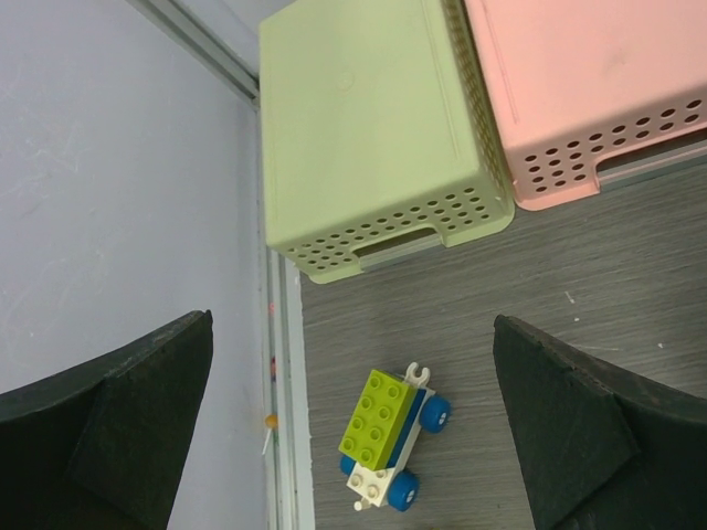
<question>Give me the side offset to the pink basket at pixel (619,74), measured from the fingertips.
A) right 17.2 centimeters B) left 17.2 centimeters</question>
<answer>A</answer>
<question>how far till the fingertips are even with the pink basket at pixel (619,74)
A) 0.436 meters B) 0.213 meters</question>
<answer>B</answer>
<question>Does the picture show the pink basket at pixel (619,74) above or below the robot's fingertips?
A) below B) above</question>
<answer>B</answer>
